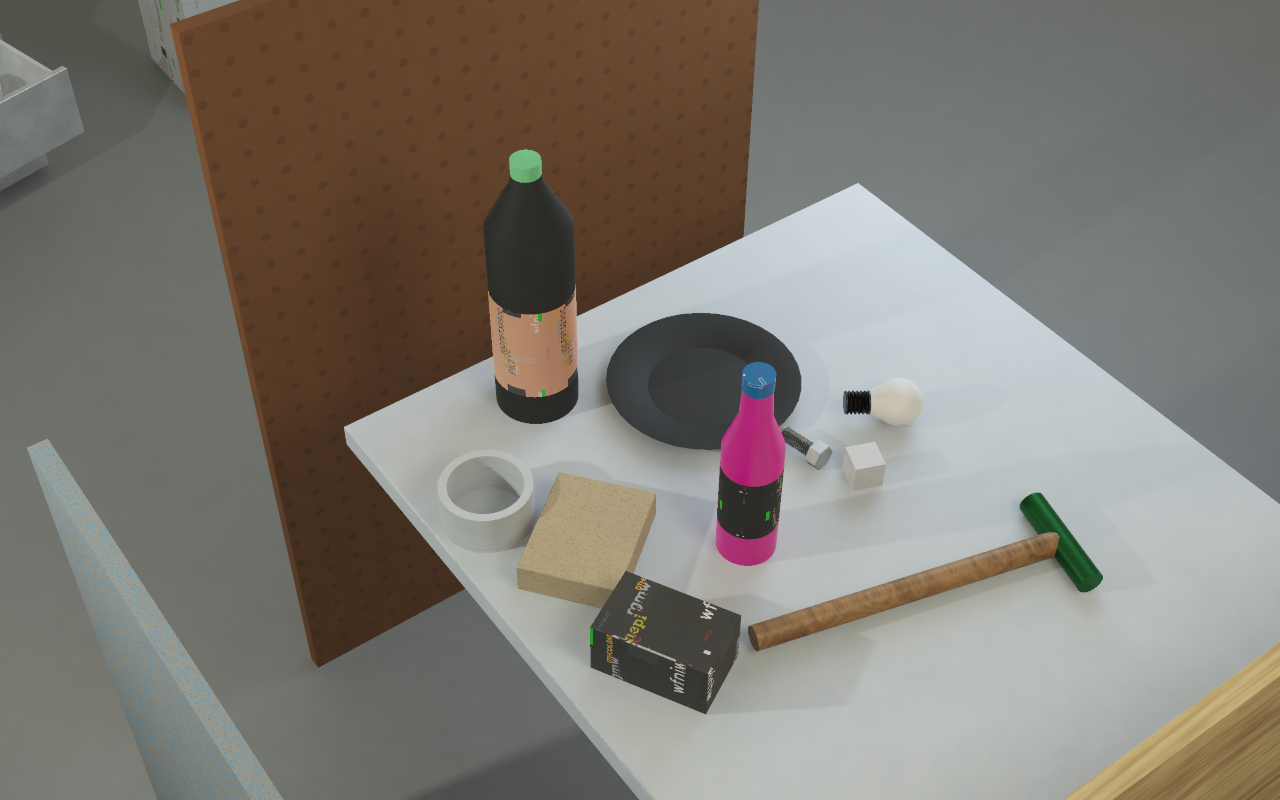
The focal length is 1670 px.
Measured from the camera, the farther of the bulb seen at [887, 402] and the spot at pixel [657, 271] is the spot at pixel [657, 271].
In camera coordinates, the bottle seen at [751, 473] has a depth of 153 centimetres.
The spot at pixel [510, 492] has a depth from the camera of 168 centimetres.
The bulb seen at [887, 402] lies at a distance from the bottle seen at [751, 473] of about 26 centimetres.
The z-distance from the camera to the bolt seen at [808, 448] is 171 centimetres.
